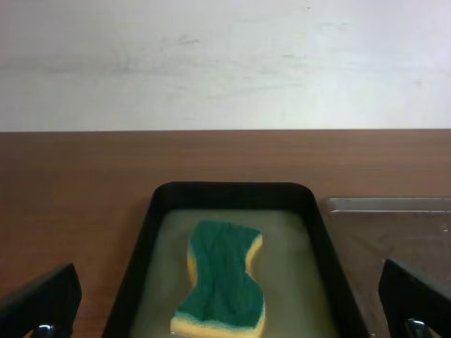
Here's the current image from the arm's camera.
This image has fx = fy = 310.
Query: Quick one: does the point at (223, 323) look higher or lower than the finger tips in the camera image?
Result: lower
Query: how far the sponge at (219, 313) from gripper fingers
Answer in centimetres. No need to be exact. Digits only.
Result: 16
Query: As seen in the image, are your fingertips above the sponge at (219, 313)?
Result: yes
